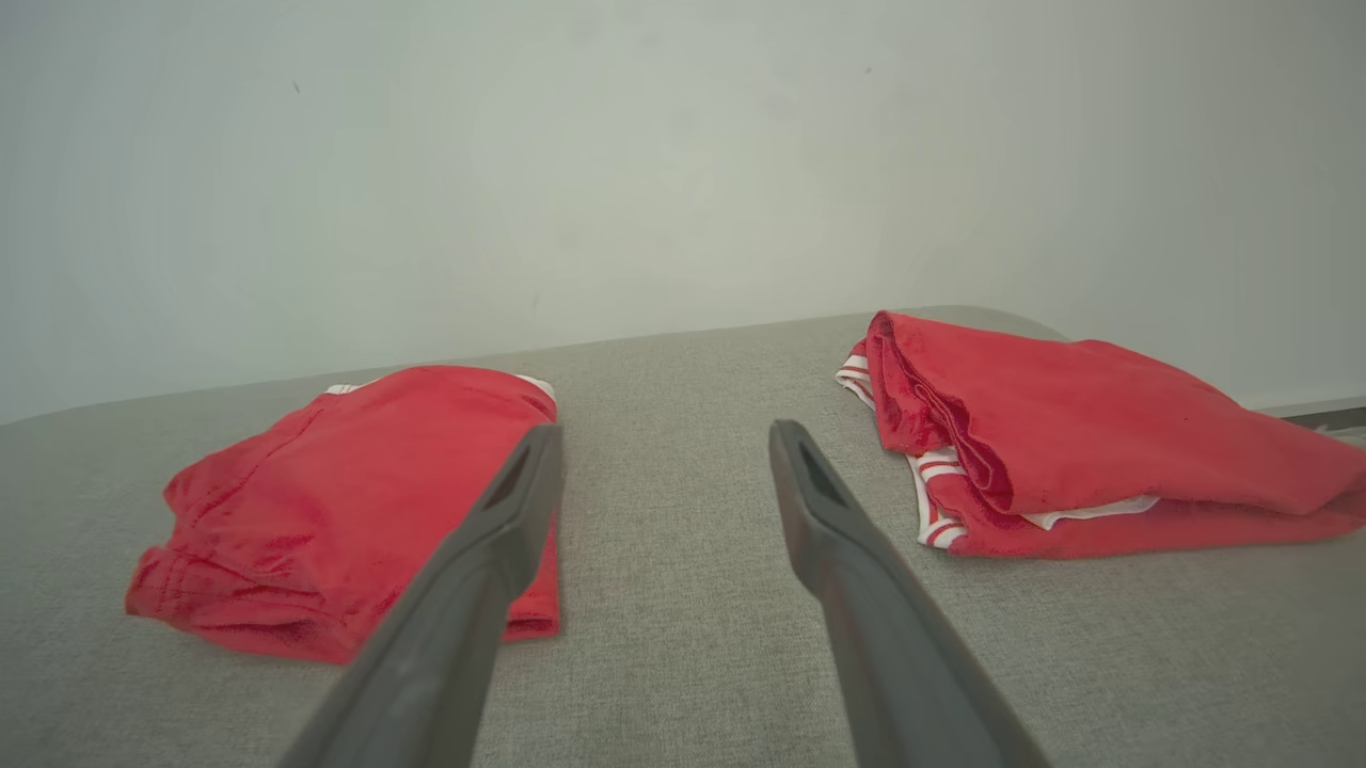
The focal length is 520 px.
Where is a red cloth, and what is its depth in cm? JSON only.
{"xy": [320, 508], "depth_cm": 20.8}
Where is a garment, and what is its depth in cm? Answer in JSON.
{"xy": [1083, 454], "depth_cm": 22.6}
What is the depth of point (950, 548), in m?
0.214
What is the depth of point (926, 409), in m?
0.272
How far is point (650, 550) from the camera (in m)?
0.237
